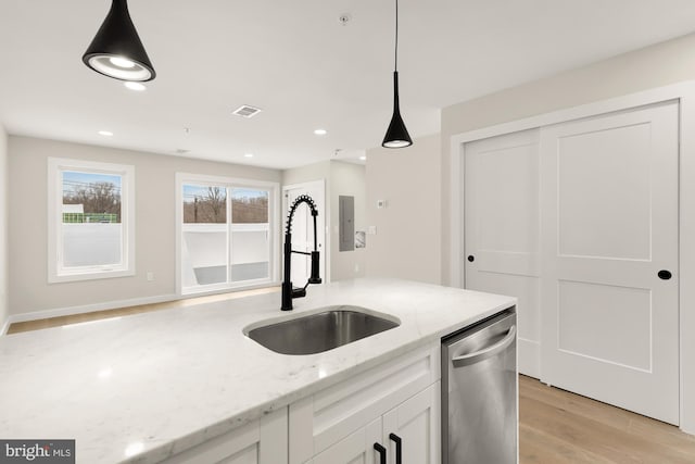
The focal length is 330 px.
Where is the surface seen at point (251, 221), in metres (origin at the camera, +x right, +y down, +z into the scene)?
(-1.91, -0.22, 6.56)

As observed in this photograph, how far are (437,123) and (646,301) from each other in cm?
255

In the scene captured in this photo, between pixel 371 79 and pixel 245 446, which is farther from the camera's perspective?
pixel 371 79

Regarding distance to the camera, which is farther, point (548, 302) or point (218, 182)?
point (218, 182)

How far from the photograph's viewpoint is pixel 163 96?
2971 mm

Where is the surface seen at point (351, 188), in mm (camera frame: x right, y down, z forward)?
(71, -815, 6203)

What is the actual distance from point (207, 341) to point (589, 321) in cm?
265

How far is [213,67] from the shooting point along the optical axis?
2469mm

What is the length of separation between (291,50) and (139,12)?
34.4 inches

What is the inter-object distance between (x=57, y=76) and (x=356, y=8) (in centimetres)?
242

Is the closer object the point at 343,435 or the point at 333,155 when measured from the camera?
the point at 343,435

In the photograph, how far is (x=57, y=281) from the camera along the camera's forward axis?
448cm

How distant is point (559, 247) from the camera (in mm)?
2574

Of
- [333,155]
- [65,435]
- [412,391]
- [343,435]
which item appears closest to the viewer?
[65,435]

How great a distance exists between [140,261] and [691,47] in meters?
6.39

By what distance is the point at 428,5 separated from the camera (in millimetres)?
1802

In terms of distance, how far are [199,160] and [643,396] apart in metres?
6.20

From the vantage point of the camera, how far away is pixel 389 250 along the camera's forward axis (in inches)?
190

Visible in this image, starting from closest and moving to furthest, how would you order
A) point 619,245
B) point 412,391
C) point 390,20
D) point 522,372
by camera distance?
point 412,391
point 390,20
point 619,245
point 522,372

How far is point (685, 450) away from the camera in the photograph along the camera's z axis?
1.86 metres

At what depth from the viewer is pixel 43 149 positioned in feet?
14.4

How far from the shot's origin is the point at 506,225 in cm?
290

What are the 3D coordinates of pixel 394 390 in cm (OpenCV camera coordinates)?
(15, 49, 102)
